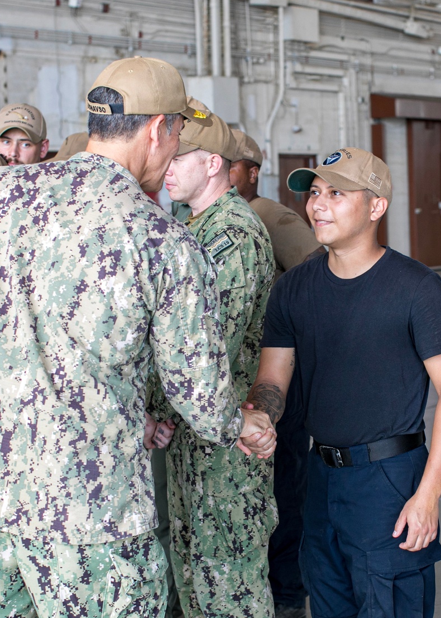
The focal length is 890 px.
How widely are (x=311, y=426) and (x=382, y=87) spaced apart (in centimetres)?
1587

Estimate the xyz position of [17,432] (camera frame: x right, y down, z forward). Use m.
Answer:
(-0.41, 0.25, 1.77)

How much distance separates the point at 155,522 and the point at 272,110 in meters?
14.0

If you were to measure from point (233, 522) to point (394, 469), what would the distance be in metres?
0.63

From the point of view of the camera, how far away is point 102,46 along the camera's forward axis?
1307cm

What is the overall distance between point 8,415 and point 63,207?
430mm

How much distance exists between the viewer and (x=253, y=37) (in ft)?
48.9

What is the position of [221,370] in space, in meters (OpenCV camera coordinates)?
(0.00, 0.13, 1.87)

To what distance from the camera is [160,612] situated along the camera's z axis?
1856mm

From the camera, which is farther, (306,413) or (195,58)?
(195,58)

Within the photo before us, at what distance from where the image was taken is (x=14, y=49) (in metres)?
12.1

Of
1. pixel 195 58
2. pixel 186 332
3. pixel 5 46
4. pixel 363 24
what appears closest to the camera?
pixel 186 332

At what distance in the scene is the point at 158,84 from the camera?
73.1 inches

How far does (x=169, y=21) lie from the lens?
45.4ft

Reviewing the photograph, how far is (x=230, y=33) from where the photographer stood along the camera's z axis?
46.9ft

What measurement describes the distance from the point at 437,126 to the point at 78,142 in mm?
15506

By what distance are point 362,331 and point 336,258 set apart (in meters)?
0.22

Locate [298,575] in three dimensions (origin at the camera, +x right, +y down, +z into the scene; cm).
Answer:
(31, 106, 350)

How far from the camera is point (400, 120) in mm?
17817

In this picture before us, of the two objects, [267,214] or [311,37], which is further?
[311,37]

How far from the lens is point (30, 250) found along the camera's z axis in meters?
1.78

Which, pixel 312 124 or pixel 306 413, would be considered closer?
pixel 306 413

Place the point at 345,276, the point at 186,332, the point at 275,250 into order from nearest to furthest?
the point at 186,332 → the point at 345,276 → the point at 275,250
